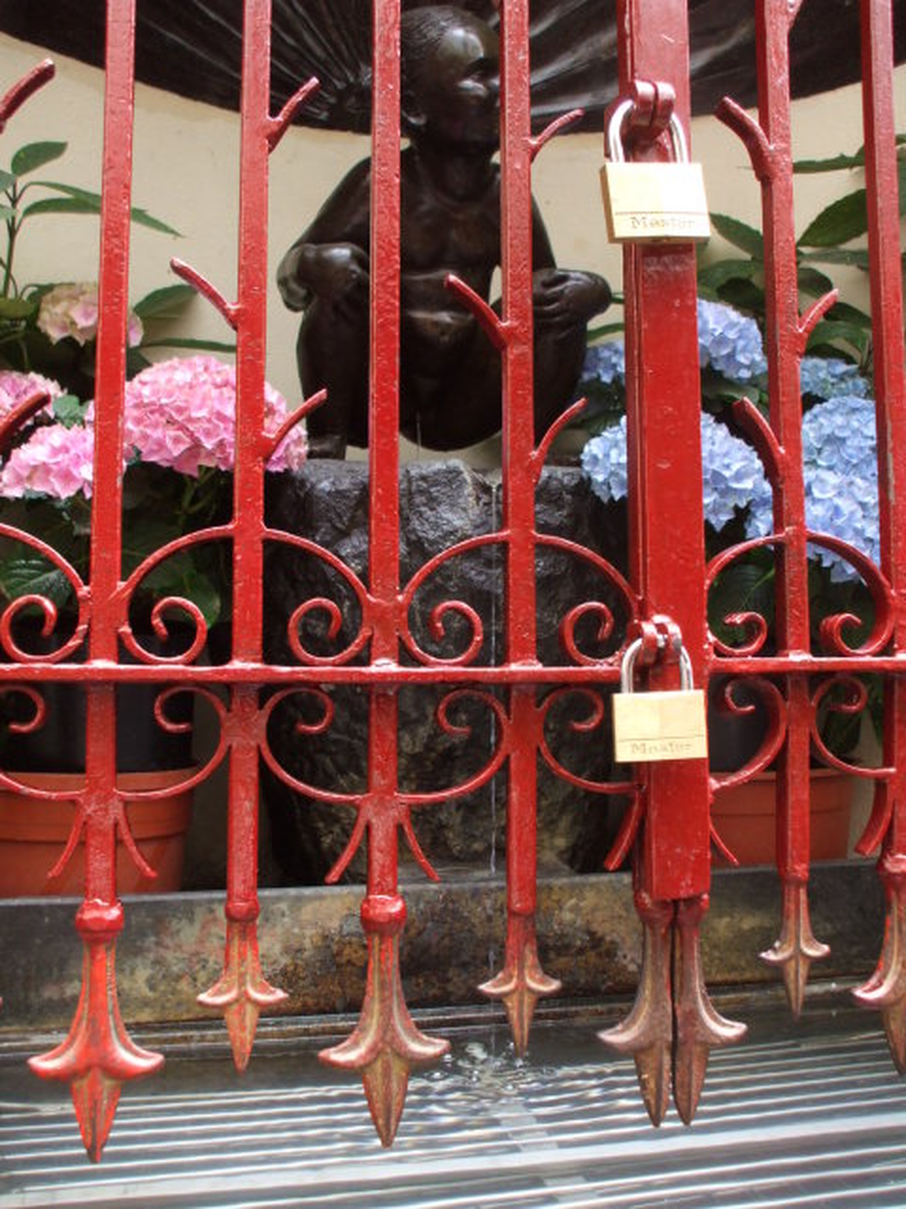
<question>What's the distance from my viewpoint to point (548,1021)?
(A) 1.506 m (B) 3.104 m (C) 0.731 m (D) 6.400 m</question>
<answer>A</answer>
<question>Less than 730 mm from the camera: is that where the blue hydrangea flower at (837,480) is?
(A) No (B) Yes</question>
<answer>A</answer>
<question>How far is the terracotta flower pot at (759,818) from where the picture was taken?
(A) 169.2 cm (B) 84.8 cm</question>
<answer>A</answer>
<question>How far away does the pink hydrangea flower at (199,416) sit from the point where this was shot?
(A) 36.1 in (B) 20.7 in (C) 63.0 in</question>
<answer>C</answer>
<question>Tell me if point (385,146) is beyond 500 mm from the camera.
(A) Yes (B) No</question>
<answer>A</answer>
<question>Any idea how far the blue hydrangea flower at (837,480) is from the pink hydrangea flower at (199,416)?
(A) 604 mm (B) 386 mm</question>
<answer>A</answer>
